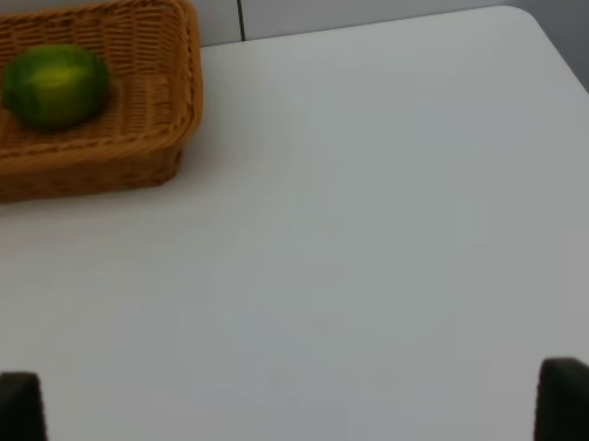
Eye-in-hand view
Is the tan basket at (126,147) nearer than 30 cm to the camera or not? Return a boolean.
False
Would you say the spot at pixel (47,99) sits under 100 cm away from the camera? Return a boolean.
True
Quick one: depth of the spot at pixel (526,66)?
62.3 cm
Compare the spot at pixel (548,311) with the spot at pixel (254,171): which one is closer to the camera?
The spot at pixel (548,311)
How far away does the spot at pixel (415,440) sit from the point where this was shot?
39.1 cm
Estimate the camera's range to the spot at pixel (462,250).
48.4 cm
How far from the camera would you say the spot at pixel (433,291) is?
46.1 cm
